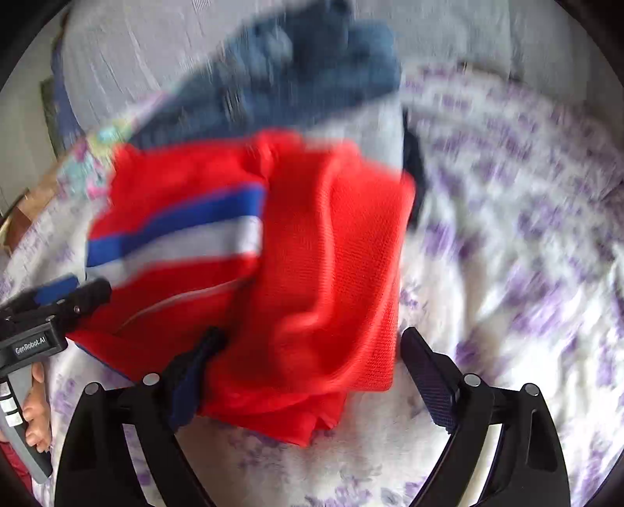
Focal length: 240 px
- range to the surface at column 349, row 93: 10.5cm
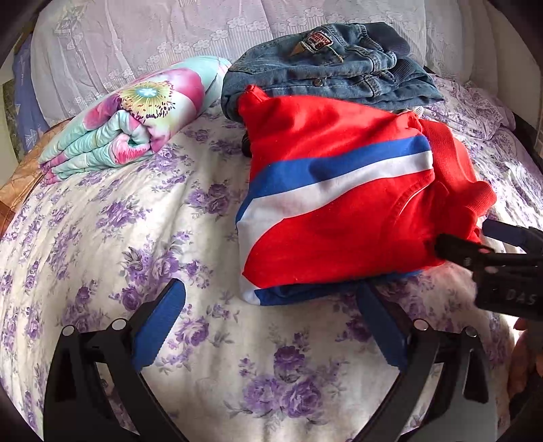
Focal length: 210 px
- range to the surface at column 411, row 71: 14.8cm
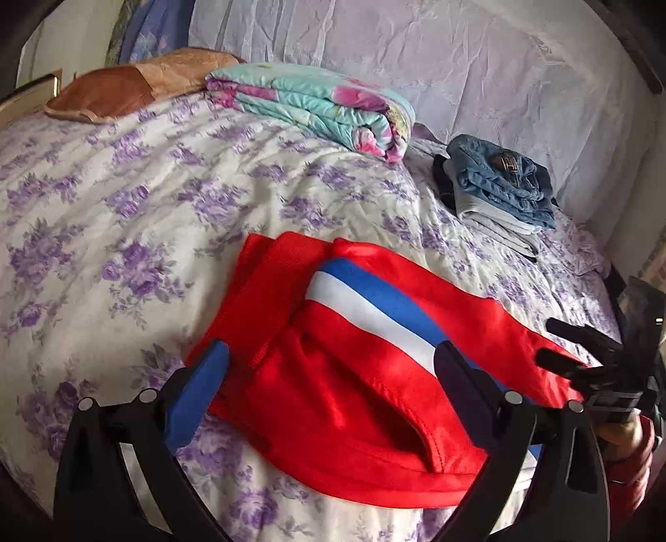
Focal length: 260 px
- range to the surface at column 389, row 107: 36.1cm
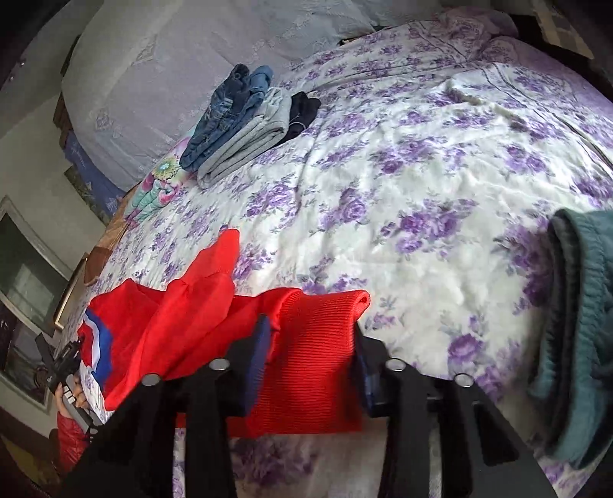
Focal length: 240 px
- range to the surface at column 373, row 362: 8.1cm
